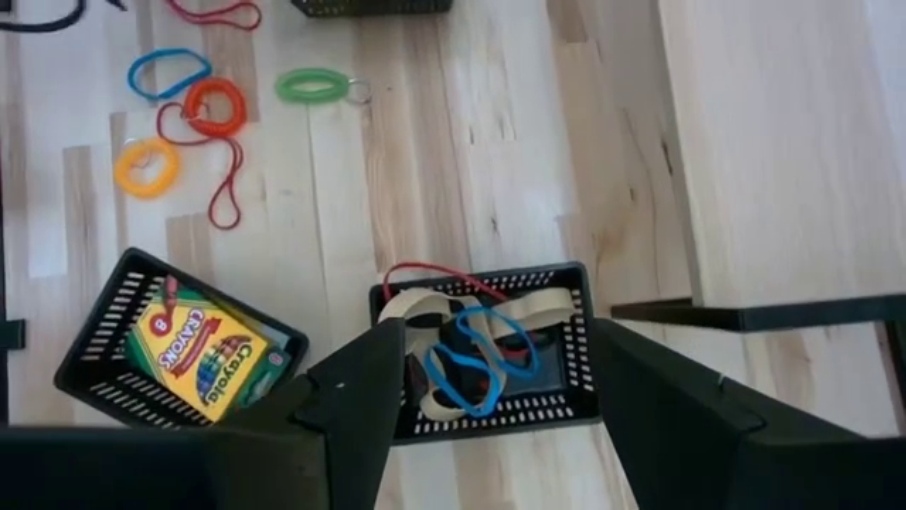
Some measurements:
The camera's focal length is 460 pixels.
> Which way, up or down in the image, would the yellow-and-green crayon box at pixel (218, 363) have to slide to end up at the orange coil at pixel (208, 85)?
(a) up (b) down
a
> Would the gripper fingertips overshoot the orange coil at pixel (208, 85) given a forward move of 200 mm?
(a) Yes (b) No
b
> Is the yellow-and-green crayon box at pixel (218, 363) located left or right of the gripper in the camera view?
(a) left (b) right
a
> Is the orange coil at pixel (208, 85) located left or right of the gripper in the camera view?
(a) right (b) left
b
